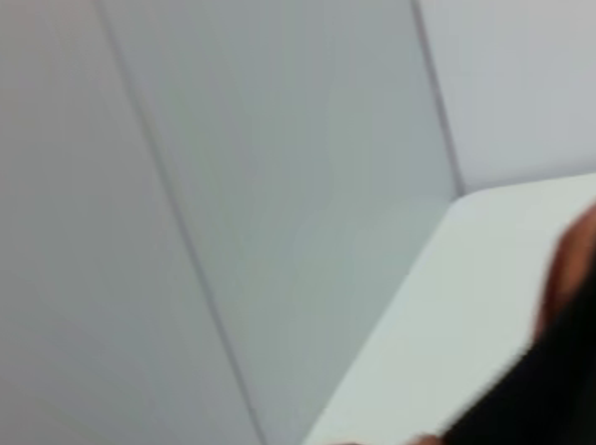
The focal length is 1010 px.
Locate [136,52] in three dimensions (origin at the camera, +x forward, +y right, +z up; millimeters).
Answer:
(493, -78, 82)

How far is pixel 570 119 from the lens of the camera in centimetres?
81.5

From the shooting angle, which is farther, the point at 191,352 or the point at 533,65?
the point at 533,65

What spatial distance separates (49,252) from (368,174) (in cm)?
33.1

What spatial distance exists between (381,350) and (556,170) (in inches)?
10.01

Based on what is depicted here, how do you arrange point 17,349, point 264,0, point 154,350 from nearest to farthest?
point 17,349, point 154,350, point 264,0

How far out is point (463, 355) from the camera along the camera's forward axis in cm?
63.9

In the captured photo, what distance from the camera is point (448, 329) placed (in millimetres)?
676

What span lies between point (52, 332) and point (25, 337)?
0.015 metres

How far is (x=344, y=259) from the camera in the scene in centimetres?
67.3

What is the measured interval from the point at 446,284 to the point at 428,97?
17.1 cm

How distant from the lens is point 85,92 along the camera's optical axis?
456 mm

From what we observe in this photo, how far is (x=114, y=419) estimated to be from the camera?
45.4 centimetres

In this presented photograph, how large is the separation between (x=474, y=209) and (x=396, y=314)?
0.161 m

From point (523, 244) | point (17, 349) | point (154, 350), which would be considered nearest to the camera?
point (17, 349)

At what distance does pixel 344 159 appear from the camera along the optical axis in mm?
684

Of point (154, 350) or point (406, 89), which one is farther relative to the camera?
point (406, 89)

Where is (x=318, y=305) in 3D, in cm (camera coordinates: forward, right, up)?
(63.5, 1.3, -5.2)

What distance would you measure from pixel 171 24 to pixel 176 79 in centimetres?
2.8

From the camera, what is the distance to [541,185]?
837 mm

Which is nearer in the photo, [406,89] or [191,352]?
[191,352]

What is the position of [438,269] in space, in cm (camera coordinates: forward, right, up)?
(75.9, 10.3, -3.5)

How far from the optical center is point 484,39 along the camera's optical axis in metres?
0.812
